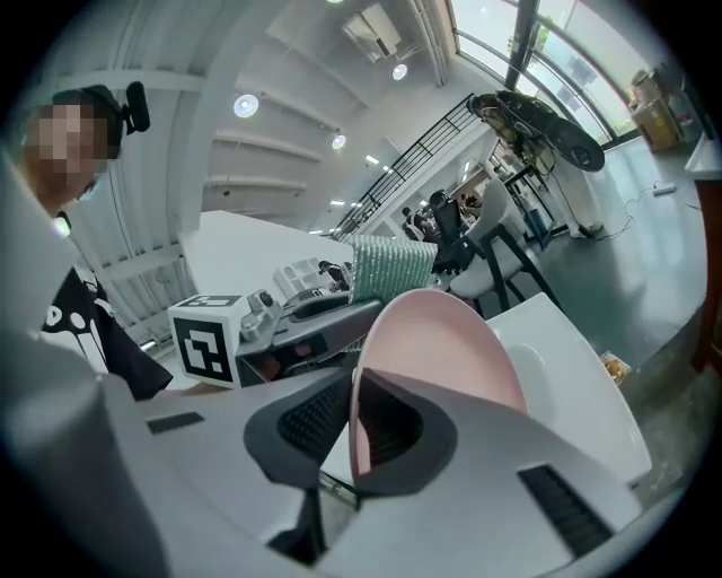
distance from the scrubber at (392,266) to the plate at (447,351) (m): 0.10
depth of the scrubber at (392,266) (m): 0.15
depth at the plate at (447,351) (m): 0.16
distant one of the spot at pixel (304,273), the spot at pixel (401,194): spot at pixel (401,194)
estimated 3D distance, the spot at pixel (380,294) to the spot at pixel (275,255) (m): 3.32
